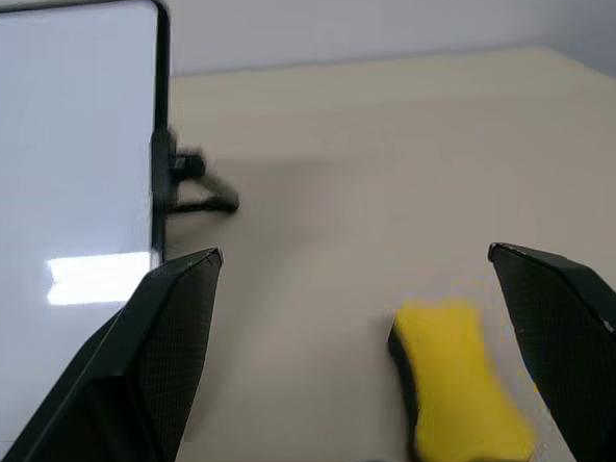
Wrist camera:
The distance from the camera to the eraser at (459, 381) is 148 mm.
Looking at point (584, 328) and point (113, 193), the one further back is point (113, 193).
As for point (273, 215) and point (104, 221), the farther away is point (273, 215).
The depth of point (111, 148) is 166 mm.
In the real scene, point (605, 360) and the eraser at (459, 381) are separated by 91 mm, point to point.
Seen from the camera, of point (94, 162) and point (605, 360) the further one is point (94, 162).
